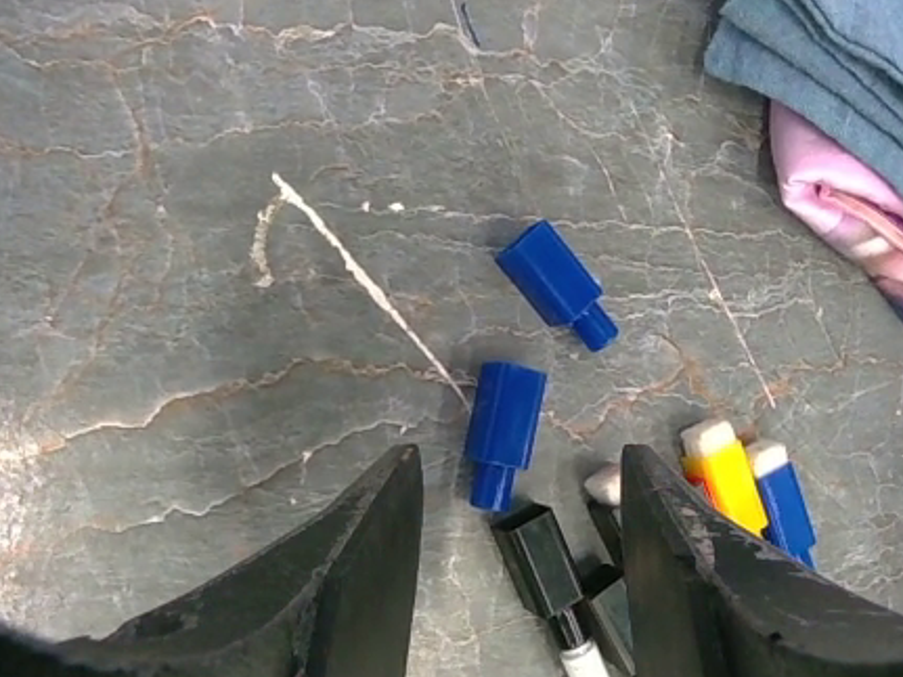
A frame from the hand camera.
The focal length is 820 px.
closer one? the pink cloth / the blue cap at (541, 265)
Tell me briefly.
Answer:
The blue cap, by the look of it.
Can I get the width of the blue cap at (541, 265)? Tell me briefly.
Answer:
roughly 1.6 cm
